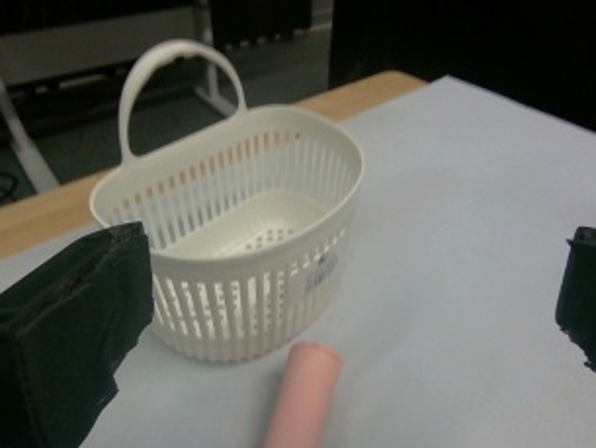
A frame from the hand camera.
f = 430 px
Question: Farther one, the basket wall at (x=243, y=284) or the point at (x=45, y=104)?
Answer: point at (x=45, y=104)

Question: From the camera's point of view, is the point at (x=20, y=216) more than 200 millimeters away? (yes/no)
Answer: Yes.

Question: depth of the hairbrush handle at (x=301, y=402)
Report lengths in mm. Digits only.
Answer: 213

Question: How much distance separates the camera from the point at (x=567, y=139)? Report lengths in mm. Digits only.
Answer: 481

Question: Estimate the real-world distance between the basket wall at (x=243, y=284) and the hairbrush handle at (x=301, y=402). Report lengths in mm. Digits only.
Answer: 67

